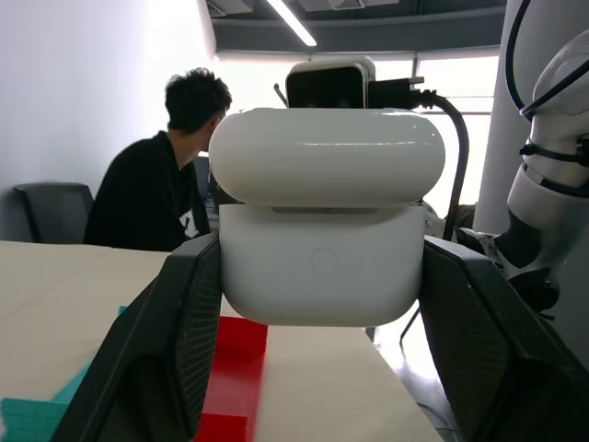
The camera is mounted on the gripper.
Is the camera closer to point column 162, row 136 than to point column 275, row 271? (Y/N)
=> N
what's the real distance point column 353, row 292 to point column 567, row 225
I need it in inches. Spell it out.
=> twelve inches
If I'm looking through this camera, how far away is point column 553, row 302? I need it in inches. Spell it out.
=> thirteen inches
